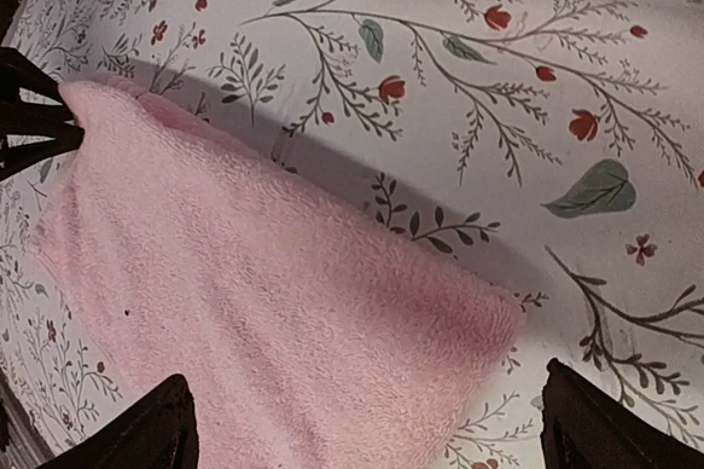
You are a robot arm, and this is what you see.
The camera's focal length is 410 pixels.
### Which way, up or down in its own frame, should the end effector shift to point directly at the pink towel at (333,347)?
Down.

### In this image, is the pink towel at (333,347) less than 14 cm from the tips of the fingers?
Yes.

